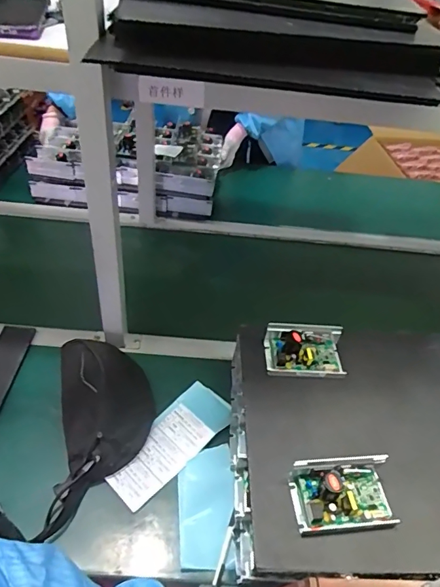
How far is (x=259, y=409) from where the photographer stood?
685 millimetres

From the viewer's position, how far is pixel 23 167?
1258 millimetres

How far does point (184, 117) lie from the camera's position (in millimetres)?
1467

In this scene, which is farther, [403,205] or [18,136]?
[403,205]

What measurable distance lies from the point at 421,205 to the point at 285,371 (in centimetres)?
125.0

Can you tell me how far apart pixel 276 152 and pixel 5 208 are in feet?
3.235

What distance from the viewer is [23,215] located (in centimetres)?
125.3

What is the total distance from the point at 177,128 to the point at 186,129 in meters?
0.060

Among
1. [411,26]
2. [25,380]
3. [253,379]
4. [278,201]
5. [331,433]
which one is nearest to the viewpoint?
[411,26]

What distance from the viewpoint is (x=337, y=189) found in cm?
157.3

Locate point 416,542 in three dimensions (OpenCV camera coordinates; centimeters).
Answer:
(25.2, 31.9, 55.3)

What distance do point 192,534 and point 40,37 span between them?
745mm

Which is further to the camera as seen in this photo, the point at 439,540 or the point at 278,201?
the point at 278,201

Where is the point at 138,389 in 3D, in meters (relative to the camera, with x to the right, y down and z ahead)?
(-0.153, 0.180, 0.811)

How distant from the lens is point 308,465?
0.575m

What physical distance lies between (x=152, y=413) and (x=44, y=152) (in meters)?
0.890

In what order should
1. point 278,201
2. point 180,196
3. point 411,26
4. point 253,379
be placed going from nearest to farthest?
point 411,26, point 253,379, point 180,196, point 278,201

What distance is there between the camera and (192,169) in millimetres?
1242

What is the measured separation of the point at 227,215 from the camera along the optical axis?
1430 millimetres

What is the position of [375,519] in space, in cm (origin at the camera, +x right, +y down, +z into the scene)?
(19.8, 28.8, 55.0)

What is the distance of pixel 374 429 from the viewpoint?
2.063ft

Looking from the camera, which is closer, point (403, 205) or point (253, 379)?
point (253, 379)

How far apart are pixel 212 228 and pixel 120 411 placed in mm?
646
